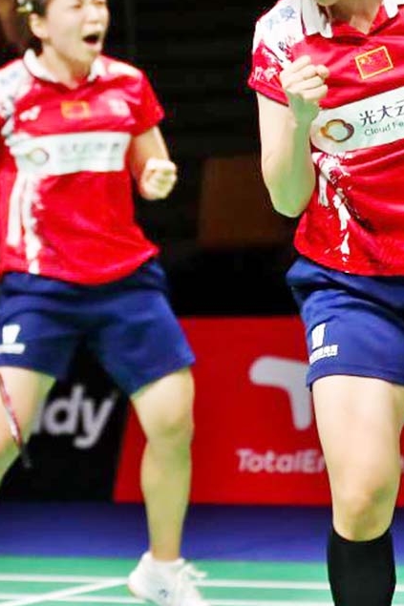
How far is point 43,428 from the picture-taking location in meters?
8.88

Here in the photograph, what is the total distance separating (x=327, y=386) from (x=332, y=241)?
0.28 m

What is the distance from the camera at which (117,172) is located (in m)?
5.83

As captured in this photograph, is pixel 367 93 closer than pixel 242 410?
Yes

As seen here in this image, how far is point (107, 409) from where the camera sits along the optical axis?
880 cm

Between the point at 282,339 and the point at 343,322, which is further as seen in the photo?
the point at 282,339

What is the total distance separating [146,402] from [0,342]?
44 cm

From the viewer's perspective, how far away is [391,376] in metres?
3.81

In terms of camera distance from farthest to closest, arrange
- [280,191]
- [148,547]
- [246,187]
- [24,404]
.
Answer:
[246,187] > [148,547] > [24,404] > [280,191]

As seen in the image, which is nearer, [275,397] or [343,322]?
[343,322]

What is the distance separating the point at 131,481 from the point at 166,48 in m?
3.74

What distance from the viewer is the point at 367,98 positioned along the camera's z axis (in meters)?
3.81

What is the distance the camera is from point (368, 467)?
3.75 m

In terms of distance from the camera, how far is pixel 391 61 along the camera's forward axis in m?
3.81

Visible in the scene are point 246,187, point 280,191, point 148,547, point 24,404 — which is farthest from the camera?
point 246,187

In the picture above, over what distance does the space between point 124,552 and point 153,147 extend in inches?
83.6

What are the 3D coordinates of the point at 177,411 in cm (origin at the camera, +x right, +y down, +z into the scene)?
(-7, 30, 578)

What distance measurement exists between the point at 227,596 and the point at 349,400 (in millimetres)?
2781

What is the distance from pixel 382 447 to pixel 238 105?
7.57 metres

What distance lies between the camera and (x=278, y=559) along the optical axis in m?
7.18

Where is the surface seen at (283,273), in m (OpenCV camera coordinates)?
(0.37, -0.13, 9.35)

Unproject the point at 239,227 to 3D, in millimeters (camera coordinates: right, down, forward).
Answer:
(187, -378, 10352)

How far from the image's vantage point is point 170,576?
5834 millimetres
